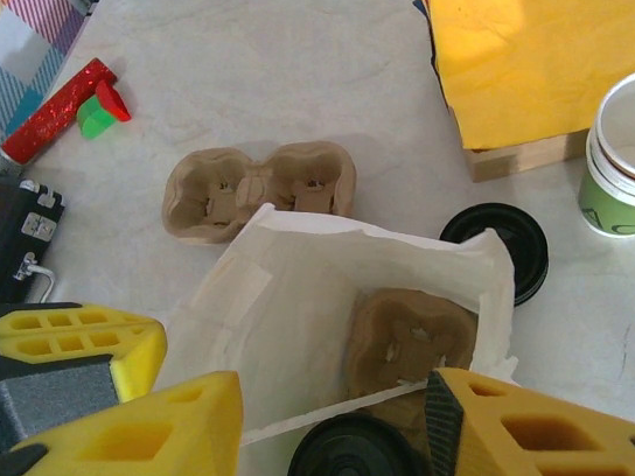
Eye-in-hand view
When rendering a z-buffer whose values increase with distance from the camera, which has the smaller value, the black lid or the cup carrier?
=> the black lid
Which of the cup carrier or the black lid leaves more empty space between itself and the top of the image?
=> the black lid
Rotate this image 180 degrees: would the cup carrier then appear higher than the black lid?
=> no
